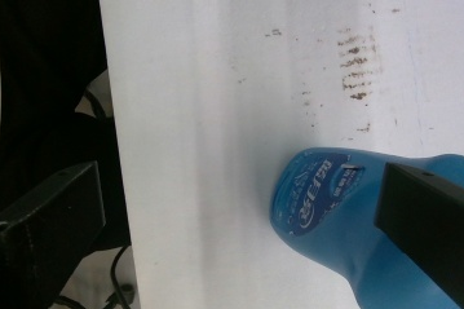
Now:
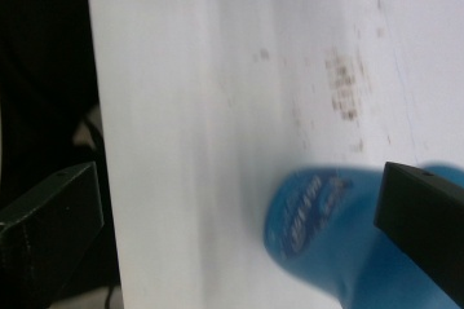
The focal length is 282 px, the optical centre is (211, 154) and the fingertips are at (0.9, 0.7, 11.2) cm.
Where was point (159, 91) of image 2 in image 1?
[168, 66]
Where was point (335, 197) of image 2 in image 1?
[345, 178]
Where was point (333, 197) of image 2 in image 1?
[342, 179]
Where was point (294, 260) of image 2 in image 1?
[301, 237]
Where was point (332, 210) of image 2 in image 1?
[343, 191]
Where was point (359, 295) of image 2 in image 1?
[369, 276]
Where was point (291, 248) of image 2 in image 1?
[299, 226]
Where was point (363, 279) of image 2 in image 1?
[374, 262]
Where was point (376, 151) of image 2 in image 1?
[382, 133]
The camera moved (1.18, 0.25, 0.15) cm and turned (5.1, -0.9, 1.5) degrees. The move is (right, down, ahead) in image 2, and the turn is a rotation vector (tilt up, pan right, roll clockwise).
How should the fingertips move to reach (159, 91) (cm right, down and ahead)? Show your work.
Same point in image 1: (168, 66)
Lens distortion: small
With the camera's turn undone = (168, 66) rotated by (-5.1, 0.9, -1.5) degrees = (172, 94)
Shift in x = 172 - 159 = 13 px
Pixels from centre = 172 - 211 = -39 px
Depth = (focal length · move right - pixels from centre · move ahead) / shift = (282 · 1.18 - (-39) · 0.15) / 13 = (332.76 - (-5.85)) / 13 = 338.61 / 13 = 26.0 cm
Right of the camera = (x - centre x) · depth / focal length = (159 - 211) · 26.0 / 282 = -4.8 cm
Down from the camera = (y - centre y) · depth / focal length = (91 - 154) · 26.0 / 282 = -5.8 cm
From the fingertips = (right, down, depth) - fingertips = (-4.8, -5.8, 26.0) - (0.9, 0.7, 11.2) = (-5.7, -6.5, 14.8) cm
Between the fingers? no
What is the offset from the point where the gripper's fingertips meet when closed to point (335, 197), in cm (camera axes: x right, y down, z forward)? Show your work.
Same point in image 1: (345, 178)
Lens distortion: small
With the camera's turn undone = (345, 178) rotated by (-5.1, 0.9, -1.5) degrees = (353, 200)
Shift in x = 353 - 335 = 18 px
Pixels from centre = 353 - 211 = 142 px
Depth = (focal length · move right - pixels from centre · move ahead) / shift = (282 · 1.18 - 142 · 0.15) / 18 = (332.76 - 21.3) / 18 = 311.46 / 18 = 17.3 cm
Right of the camera = (x - centre x) · depth / focal length = (335 - 211) · 17.3 / 282 = 7.6 cm
Down from the camera = (y - centre y) · depth / focal length = (197 - 154) · 17.3 / 282 = 2.6 cm
From the fingertips = (right, down, depth) - fingertips = (7.6, 2.6, 17.3) - (0.9, 0.7, 11.2) = (6.7, 1.9, 6.1) cm
Between the fingers? no
